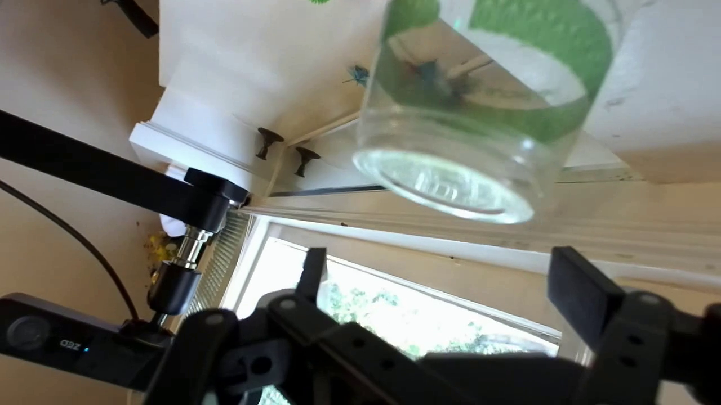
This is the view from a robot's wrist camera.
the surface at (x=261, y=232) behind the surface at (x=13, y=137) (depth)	112.9cm
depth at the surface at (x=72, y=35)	189.6cm
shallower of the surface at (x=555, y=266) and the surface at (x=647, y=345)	the surface at (x=647, y=345)
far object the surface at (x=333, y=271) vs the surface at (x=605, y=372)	the surface at (x=333, y=271)
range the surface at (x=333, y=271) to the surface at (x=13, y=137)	67.6cm
